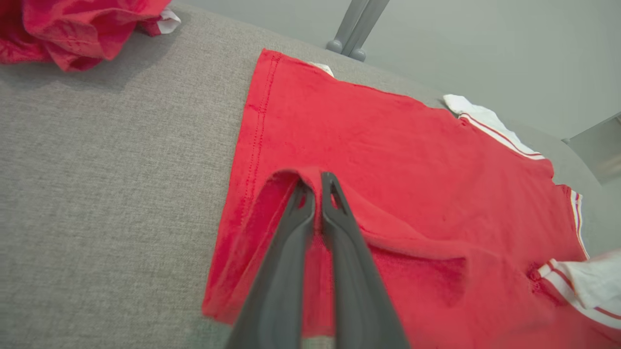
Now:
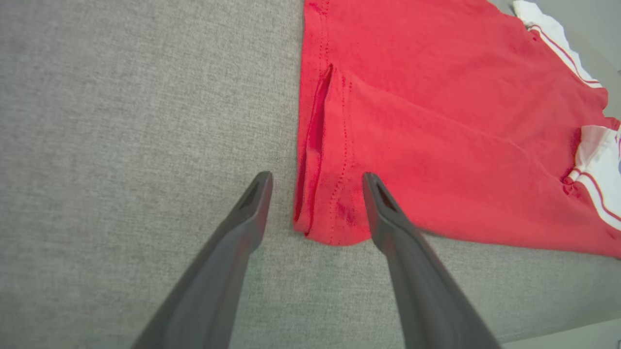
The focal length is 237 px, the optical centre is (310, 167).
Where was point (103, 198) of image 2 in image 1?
out of view
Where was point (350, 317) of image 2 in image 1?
out of view
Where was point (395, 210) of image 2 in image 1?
on the gripper
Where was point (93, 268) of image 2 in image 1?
out of view
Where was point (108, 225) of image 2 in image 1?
out of view
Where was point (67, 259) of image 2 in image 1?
out of view
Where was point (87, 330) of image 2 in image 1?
out of view
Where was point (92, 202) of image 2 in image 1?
out of view
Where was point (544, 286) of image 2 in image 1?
out of view
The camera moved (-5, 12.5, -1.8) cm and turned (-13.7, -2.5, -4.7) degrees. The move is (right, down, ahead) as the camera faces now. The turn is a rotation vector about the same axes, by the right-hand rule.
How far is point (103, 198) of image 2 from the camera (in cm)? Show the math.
Match in image 1: out of view, so can't triangulate
Depth ≈ 10.6 cm
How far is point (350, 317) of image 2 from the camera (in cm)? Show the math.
Match in image 1: out of view, so can't triangulate
Depth ≈ 14.1 cm
